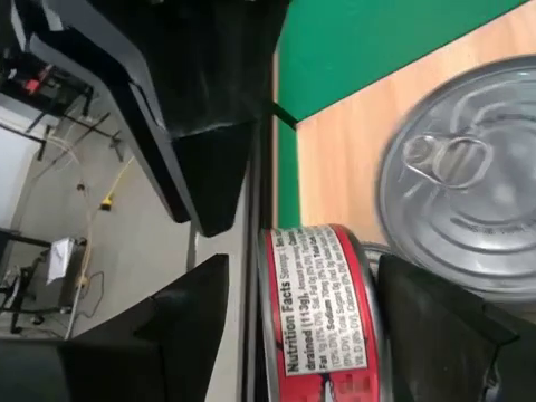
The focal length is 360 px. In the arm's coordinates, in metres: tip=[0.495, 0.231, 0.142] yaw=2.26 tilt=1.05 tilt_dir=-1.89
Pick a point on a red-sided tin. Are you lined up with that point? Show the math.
Red-sided tin: at (324, 338)
Going straight down, the gripper lands at: (307, 267)
Gap right in the image: about 0.006 m
Gap up in the image: about -0.021 m
Image right, in the arm's axes = (cos(yaw), sin(yaw)) = (cos(2.26), sin(2.26)) = (-0.636, 0.772)
Image up, in the arm's axes = (-sin(yaw), cos(yaw)) = (-0.772, -0.636)
Move = gap right * image right + gap up * image up = 0.006 * (-0.636, 0.772) + (-0.021) * (-0.772, -0.636) = (0.012, 0.018) m
Target = tip + move = (0.495, 0.231) + (0.012, 0.018) = (0.507, 0.249) m
Length of the move = sqrt(0.012^2 + 0.018^2) = 0.022 m
Lined up (within 0.02 m)? 0.022 >= 0.02, so no
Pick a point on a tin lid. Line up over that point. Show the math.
Tin lid: at (503, 180)
Going straight down, the gripper lands at: (307, 267)
Gap right in the image: about 0.051 m
Gap up in the image: about 0.028 m
Image right, in the arm's axes = (cos(yaw), sin(yaw)) = (cos(2.26), sin(2.26)) = (-0.636, 0.772)
Image up, in the arm's axes = (-sin(yaw), cos(yaw)) = (-0.772, -0.636)
Move = gap right * image right + gap up * image up = 0.051 * (-0.636, 0.772) + 0.028 * (-0.772, -0.636) = (-0.054, 0.022) m
Target = tip + move = (0.495, 0.231) + (-0.054, 0.022) = (0.441, 0.253) m
Length of the move = sqrt((-0.054)^2 + 0.022^2) = 0.058 m
Lined up before the move (within 0.02 m)? 0.058 >= 0.02, so no
